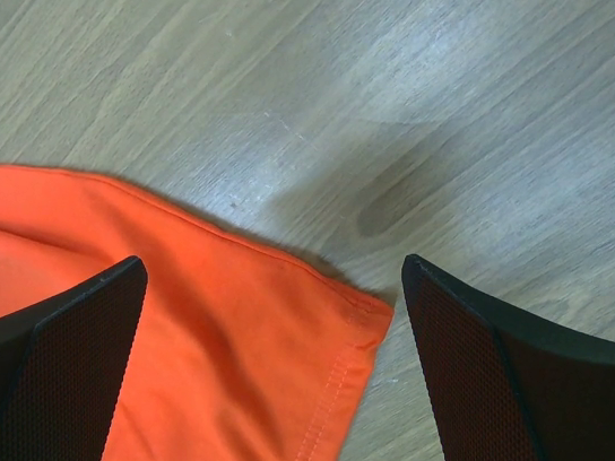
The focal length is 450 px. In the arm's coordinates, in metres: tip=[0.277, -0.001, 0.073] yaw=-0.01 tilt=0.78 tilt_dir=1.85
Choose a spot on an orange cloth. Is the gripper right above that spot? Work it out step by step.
Orange cloth: pixel (254, 347)
Spot straight below the gripper: (311, 233)
Gap right in the image ≈ -0.029 m
Gap up in the image ≈ -0.059 m
Image right, in the arm's axes = (cos(yaw), sin(yaw)) = (cos(-0.01), sin(-0.01)) = (1.000, -0.010)
Image up, in the arm's axes = (-sin(yaw), cos(yaw)) = (0.010, 1.000)
Move = gap right * image right + gap up * image up = -0.029 * (1.000, -0.010) + (-0.059) * (0.010, 1.000) = (-0.030, -0.059) m
Goal = tip + move = (0.277, -0.001) + (-0.030, -0.059) = (0.247, -0.060) m
Length of the move = sqrt((-0.030)^2 + (-0.059)^2) = 0.066 m
Lined up (within 0.02 m)? 0.066 >= 0.02, so no
